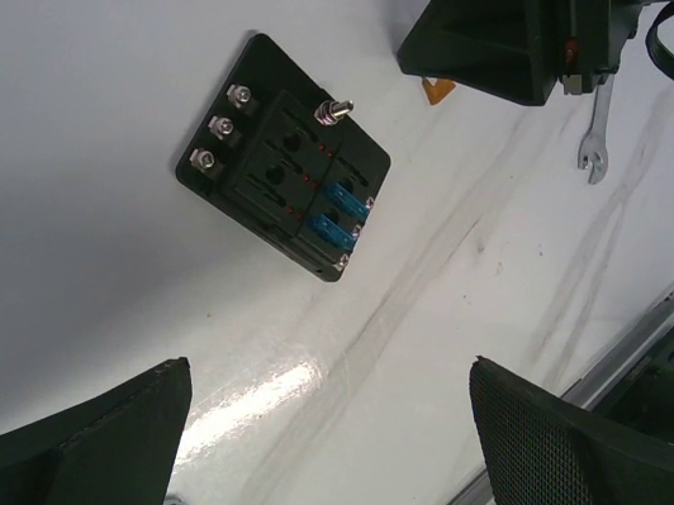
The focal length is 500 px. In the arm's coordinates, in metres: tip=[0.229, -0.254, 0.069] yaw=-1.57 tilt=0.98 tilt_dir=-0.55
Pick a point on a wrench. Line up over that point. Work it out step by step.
Wrench: pixel (592, 153)
Spot straight below the gripper: (217, 338)
Error right in the image ≈ 0.296 m
Error up in the image ≈ 0.109 m
Image right, in the arm's axes = (cos(yaw), sin(yaw)) = (cos(-1.57), sin(-1.57)) = (0.001, -1.000)
Image up, in the arm's axes = (-sin(yaw), cos(yaw)) = (1.000, 0.001)
Move = error right × image right + error up × image up = 0.296 × (0.001, -1.000) + 0.109 × (1.000, 0.001) = (0.109, -0.296) m
Target = tip + move = (0.229, -0.254) + (0.109, -0.296) = (0.338, -0.550) m
Length of the move = √(0.109² + (-0.296)²) = 0.315 m
Lined up before moving (within 0.02 m)? 0.315 ≥ 0.02, so no
